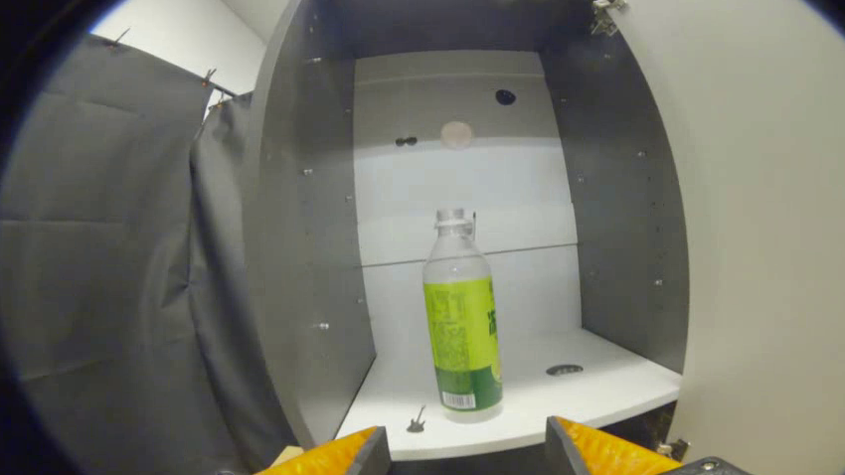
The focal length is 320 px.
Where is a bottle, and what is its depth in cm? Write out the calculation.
Position in the image: (462, 342)
Endpoints: (428, 317), (494, 309)
Apparent span = √((494 − 428)² + (317 − 309)²) = 66 px
Real span ≈ 5.9 cm
Depth = focal length × real span ÷ apparent span = 320 × 5.9 ÷ 66 = 28.6 cm
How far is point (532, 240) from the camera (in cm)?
54.5
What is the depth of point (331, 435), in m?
0.243
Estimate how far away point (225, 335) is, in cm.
76.2
